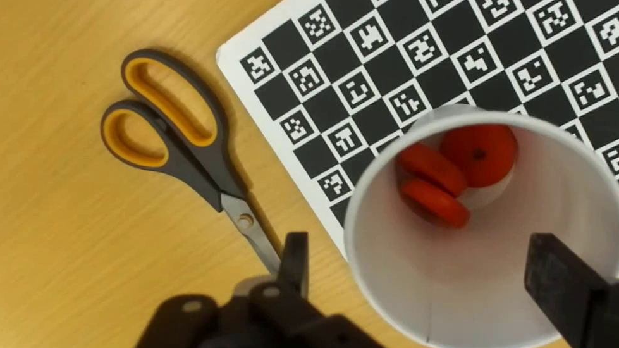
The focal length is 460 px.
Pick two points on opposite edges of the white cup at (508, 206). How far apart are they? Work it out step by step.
Real size ~ 9.0 cm
Edges: (389, 322), (577, 140)
Size in the image = sqrt((577 - 389)**2 + (322 - 140)**2) = 262 px
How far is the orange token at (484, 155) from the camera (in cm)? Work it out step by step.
Real size ~ 3.4 cm
Edges: (449, 160), (516, 151)
Size in the image = sqrt((516 - 449)**2 + (160 - 151)**2) = 68 px
Distance = focal length * real size / size in the image = 460 * 3.4 / 68 = 23.0 cm
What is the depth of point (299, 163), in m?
0.270
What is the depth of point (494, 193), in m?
0.251
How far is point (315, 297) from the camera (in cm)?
32.1
